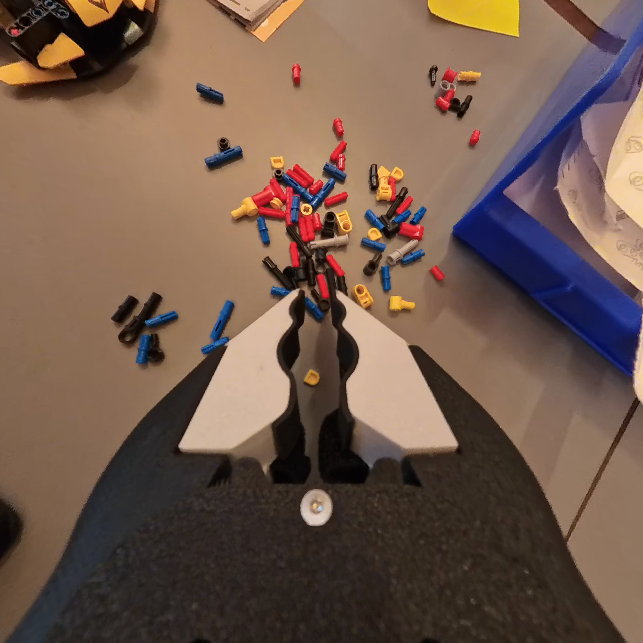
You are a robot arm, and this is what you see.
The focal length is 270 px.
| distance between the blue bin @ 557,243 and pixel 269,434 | 16.4 centimetres |
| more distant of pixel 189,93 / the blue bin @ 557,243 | pixel 189,93 |
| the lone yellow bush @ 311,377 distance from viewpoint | 16.1 centimetres |
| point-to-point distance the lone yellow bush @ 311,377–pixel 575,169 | 17.6 centimetres |
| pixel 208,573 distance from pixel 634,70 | 24.1 centimetres |
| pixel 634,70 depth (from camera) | 12.6 centimetres |
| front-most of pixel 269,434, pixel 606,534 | pixel 269,434 |
